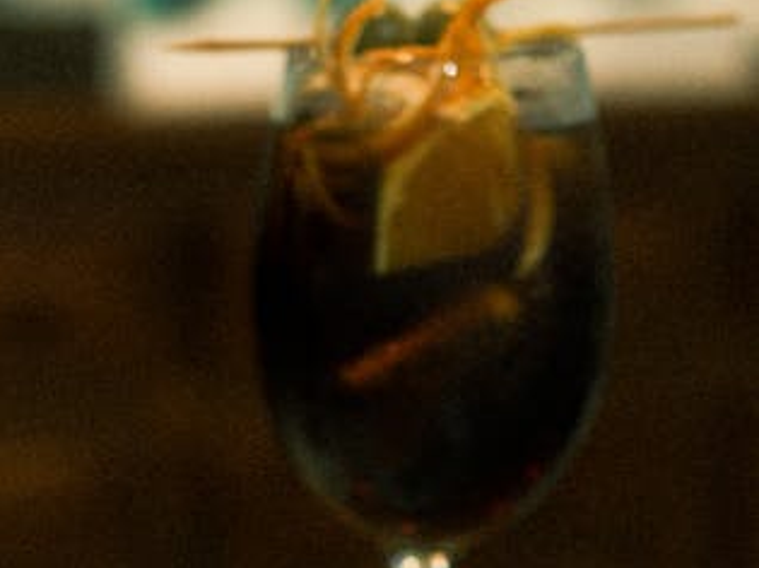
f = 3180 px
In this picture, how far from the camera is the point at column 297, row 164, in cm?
about 71.8 centimeters
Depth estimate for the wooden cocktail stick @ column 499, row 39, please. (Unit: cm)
about 69.8 centimeters
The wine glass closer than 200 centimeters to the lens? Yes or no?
yes
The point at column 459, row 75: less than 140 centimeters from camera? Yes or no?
yes
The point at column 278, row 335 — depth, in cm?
about 74.1 centimeters
